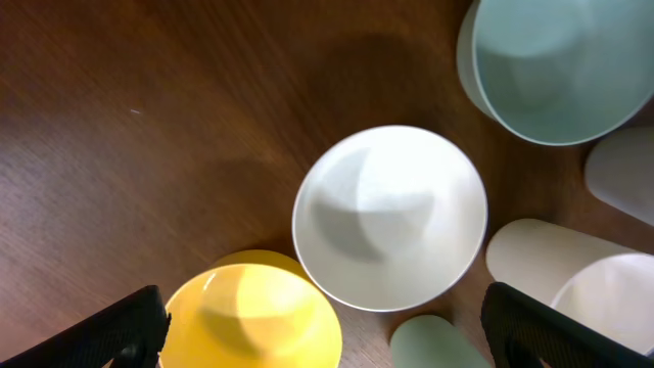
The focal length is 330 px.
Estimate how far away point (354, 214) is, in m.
0.25
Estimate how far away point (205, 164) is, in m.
0.23
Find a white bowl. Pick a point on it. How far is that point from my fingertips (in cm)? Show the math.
Where the fingertips would meet: at (325, 302), depth ≈ 9.5 cm
White bowl: at (389, 213), depth ≈ 24.9 cm
Forward = object depth − fingertip depth = 24.9 − 9.5 = 15.4 cm
Right of the fingertips ≈ 4.7 cm
Down from the fingertips ≈ -1.3 cm
Distance = √(forward² + right² + down²) = √(15.4² + 4.7² + (-1.3)²) = 16.2 cm
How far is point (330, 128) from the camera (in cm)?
23.3
